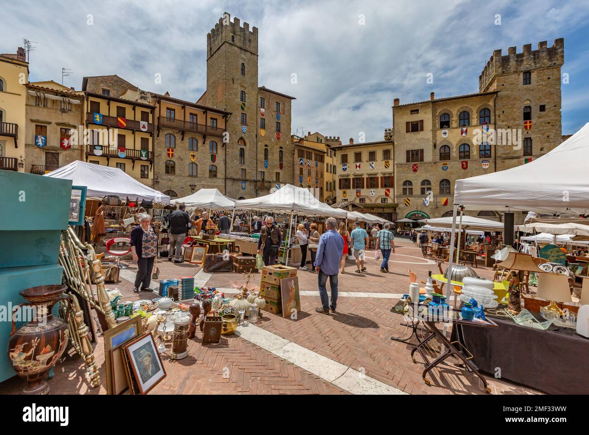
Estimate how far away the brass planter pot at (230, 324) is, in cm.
423.8
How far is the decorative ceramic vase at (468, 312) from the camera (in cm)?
335.6
